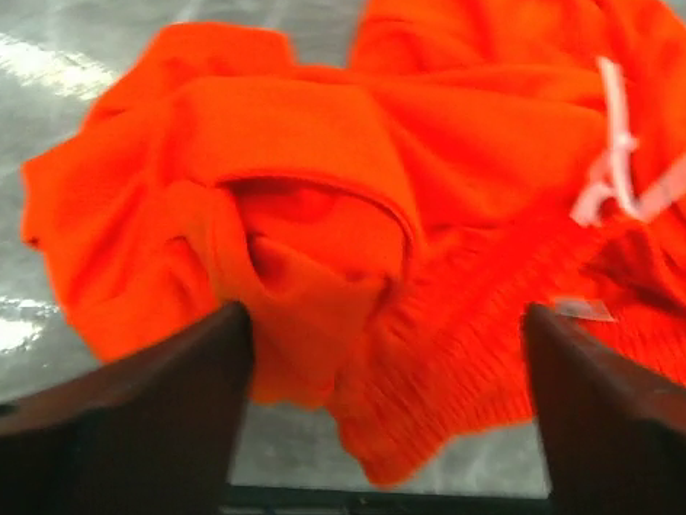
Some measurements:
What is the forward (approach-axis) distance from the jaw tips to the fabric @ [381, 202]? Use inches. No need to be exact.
2

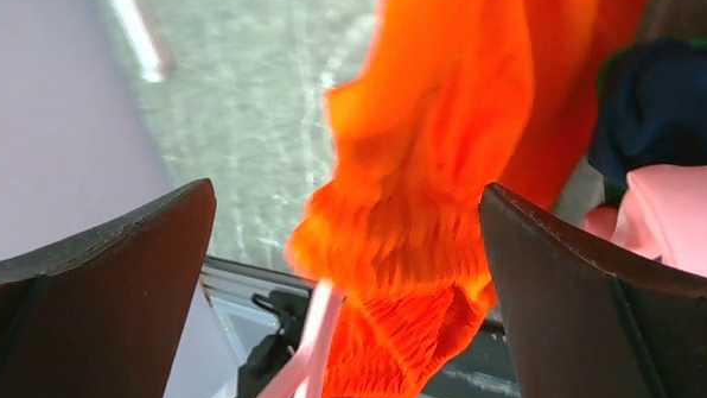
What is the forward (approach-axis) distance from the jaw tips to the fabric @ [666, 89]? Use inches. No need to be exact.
3

